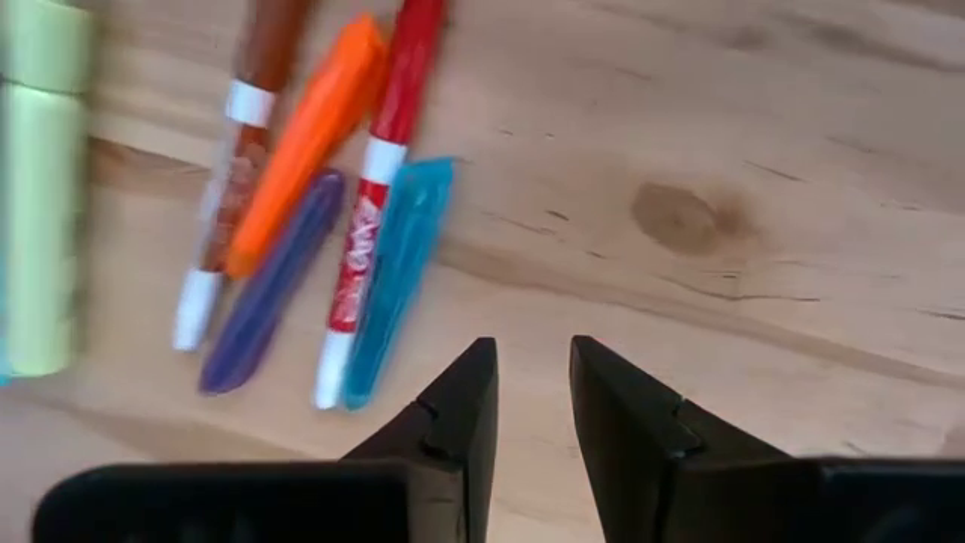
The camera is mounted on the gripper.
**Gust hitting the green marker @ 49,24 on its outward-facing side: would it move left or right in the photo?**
right

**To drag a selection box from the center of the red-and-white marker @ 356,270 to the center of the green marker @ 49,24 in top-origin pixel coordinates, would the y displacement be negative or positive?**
negative

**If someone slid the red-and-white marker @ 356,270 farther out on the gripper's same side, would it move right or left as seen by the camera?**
left

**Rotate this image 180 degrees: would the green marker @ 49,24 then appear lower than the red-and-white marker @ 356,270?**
yes

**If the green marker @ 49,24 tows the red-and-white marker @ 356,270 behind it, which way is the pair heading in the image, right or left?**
left

